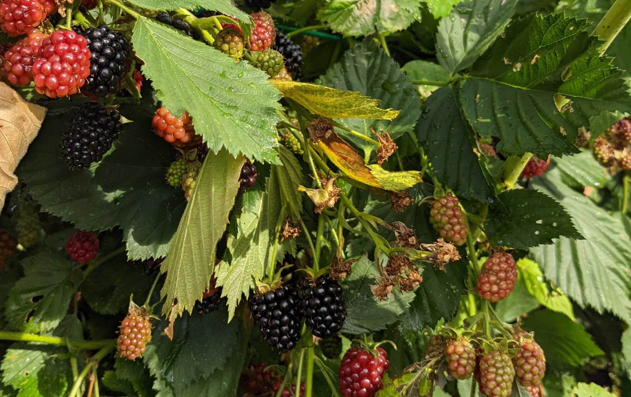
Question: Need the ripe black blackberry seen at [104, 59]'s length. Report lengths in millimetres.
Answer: 23mm

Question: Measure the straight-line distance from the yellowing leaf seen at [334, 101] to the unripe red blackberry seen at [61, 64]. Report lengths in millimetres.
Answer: 87mm

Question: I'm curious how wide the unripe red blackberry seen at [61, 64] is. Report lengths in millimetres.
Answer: 22mm

